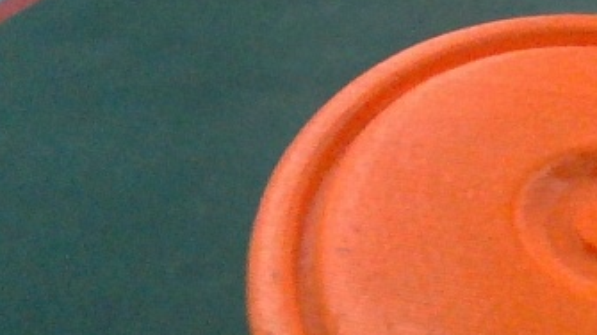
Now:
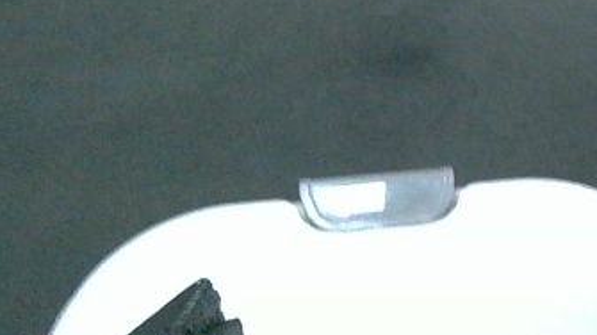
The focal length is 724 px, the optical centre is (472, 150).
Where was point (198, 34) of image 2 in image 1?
[368, 37]
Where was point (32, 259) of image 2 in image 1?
[293, 130]
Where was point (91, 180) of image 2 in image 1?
[317, 101]
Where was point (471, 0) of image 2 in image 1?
hidden
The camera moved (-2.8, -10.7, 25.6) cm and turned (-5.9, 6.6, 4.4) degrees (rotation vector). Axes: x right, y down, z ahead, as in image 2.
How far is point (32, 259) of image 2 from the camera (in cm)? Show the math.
In image 1: (293, 130)
Lens distortion: small
With the camera's turn undone = (293, 130) rotated by (5.9, -6.6, -4.4) degrees = (196, 71)
Shift in y = 71 − 259 = -188 px
Pixels from centre = 71 − 150 = -79 px
Depth = (focal length × move down − pixels from centre × move ahead) ÷ shift = (724 × (-10.7) − (-79) × 25.6) ÷ (-188) = (-7746.8 − (-2022.4)) ÷ (-188) = -5724.4 ÷ (-188) = 30.4 cm
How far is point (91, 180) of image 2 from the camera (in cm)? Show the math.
In image 1: (317, 101)
Lens distortion: small
With the camera's turn undone = (317, 101) rotated by (5.9, -6.6, -4.4) degrees = (218, 38)
Shift in y = 38 − 180 = -142 px
Pixels from centre = 38 − 150 = -112 px
Depth = (focal length × move down − pixels from centre × move ahead) ÷ shift = (724 × (-10.7) − (-112) × 25.6) ÷ (-142) = (-7746.8 − (-2867.2)) ÷ (-142) = -4879.6 ÷ (-142) = 34.4 cm
